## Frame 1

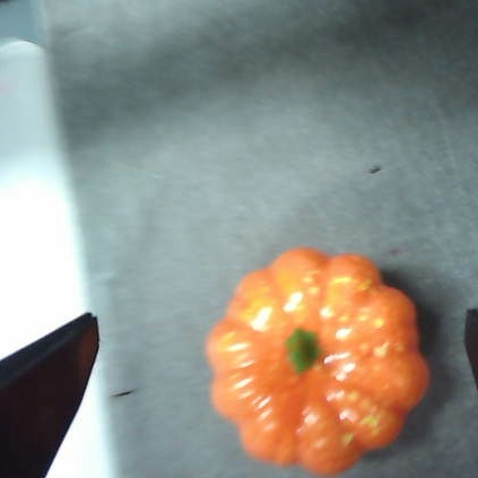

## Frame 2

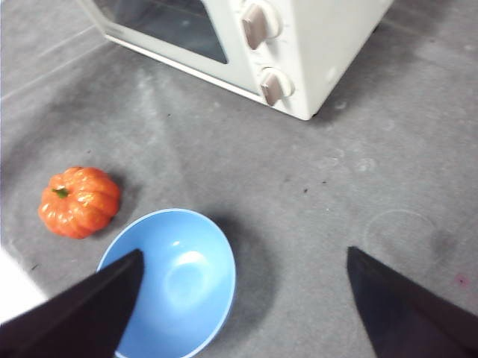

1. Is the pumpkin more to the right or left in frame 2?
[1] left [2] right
1
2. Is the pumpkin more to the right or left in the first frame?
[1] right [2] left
1
